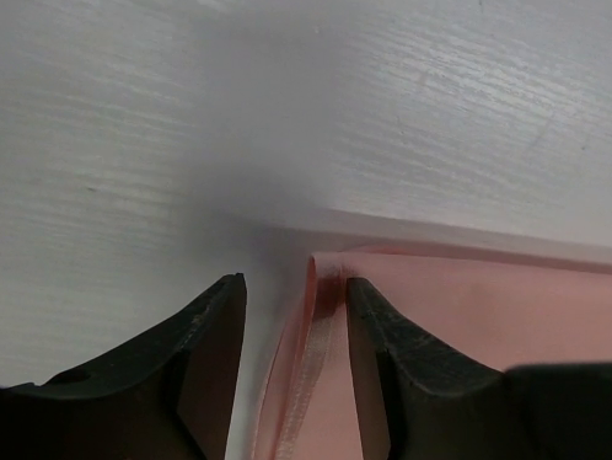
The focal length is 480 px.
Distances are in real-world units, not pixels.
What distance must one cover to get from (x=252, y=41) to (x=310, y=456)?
0.508 ft

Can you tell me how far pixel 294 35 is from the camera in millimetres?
141

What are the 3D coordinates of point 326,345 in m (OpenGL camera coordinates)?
(0.007, -0.041, -0.169)

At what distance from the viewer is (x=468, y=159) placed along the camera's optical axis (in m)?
0.161

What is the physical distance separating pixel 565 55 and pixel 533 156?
3.3 centimetres

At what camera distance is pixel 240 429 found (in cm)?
19.1

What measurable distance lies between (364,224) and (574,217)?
7.9 cm

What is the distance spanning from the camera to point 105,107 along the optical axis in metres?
0.142

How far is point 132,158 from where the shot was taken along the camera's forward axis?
148 mm

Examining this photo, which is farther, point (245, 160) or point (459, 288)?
point (459, 288)

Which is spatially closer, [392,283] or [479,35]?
[479,35]

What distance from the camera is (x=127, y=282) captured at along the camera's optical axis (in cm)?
16.3

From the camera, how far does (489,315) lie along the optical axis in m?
0.177

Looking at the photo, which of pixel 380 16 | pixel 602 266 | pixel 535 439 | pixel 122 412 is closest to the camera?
pixel 535 439

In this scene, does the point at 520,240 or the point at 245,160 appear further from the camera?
the point at 520,240

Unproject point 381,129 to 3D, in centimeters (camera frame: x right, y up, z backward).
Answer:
(2.4, 3.2, -15.4)

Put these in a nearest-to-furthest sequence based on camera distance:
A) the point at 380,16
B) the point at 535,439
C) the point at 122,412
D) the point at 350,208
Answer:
the point at 535,439 < the point at 122,412 < the point at 380,16 < the point at 350,208

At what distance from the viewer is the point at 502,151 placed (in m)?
0.162

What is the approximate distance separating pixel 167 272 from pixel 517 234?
0.411ft

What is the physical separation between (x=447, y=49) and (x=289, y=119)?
0.175ft

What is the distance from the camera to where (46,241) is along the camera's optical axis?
15.4 centimetres

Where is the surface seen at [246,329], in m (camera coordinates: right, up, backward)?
(-0.022, -0.036, -0.175)

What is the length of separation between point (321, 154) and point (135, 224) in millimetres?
64
